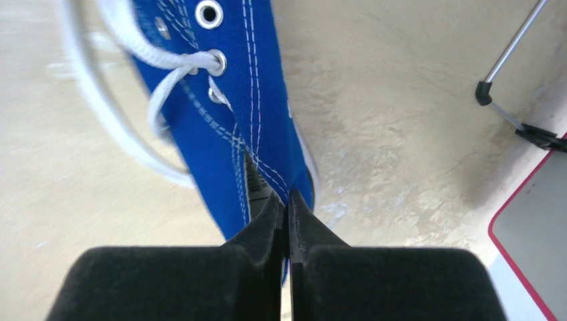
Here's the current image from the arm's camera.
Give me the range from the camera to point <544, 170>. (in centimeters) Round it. About 32 centimetres.
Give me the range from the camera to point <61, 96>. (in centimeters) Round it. About 17 centimetres.
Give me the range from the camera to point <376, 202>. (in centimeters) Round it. About 31 centimetres.
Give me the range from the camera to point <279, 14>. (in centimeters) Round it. About 19 centimetres.
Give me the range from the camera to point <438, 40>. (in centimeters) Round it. About 24 centimetres.
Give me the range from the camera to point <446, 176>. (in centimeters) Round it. About 33 centimetres.
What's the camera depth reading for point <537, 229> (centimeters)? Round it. About 29 centimetres.
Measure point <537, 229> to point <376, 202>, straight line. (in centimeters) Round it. About 16 centimetres.
